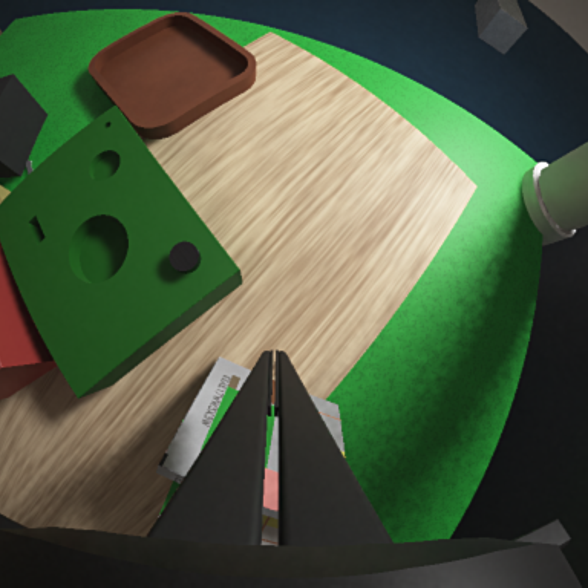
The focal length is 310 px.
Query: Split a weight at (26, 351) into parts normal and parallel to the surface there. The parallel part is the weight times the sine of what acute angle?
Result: 90°
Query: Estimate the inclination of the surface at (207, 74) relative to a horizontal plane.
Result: 0°
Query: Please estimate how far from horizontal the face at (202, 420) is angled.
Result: 66°
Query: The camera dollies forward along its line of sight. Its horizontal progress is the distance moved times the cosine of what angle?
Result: 80°
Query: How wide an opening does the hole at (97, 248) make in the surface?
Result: 4 cm
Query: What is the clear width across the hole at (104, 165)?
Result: 2 cm
